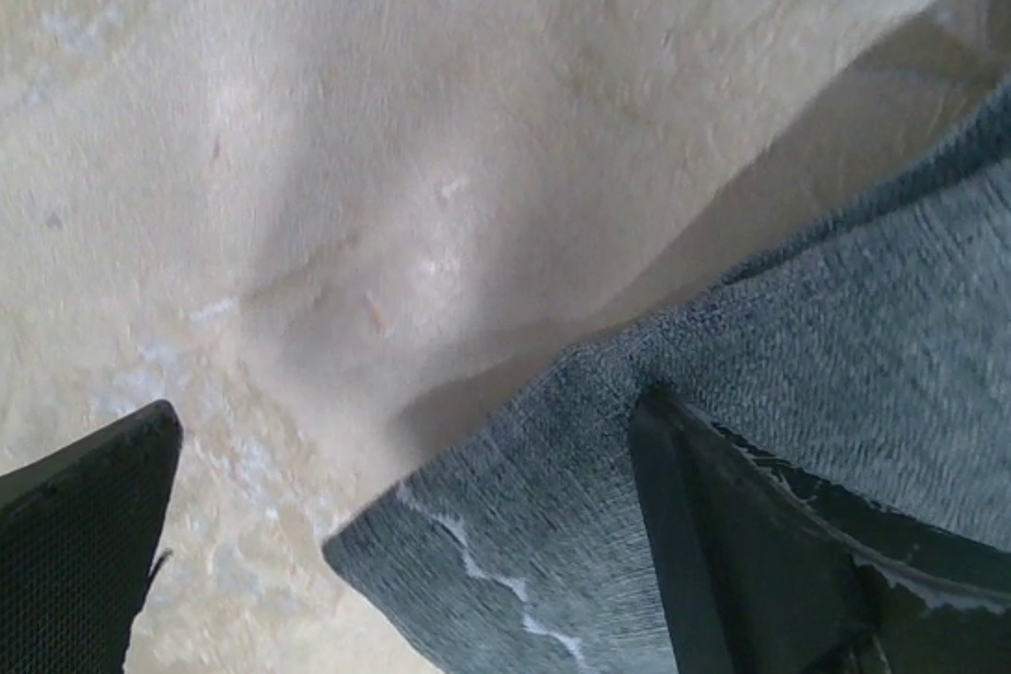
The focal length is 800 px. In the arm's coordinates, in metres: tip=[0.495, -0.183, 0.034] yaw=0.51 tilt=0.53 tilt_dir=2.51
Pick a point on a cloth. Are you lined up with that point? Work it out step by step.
Cloth: pixel (969, 349)
Going straight down, the gripper lands at: (438, 373)
Error right in the image ~ 0.091 m
Error up in the image ~ 0.020 m
Image right, in the arm's axes = (cos(yaw), sin(yaw)) = (cos(0.51), sin(0.51)) = (0.873, 0.488)
Image up, in the arm's axes = (-sin(yaw), cos(yaw)) = (-0.488, 0.873)
Move = error right * image right + error up * image up = 0.091 * (0.873, 0.488) + 0.020 * (-0.488, 0.873) = (0.070, 0.062) m
Target = tip + move = (0.495, -0.183) + (0.070, 0.062) = (0.565, -0.121) m
Distance to move = sqrt(0.070**2 + 0.062**2) = 0.094 m
Lined up (within 0.02 m)? 0.094 >= 0.02, so no
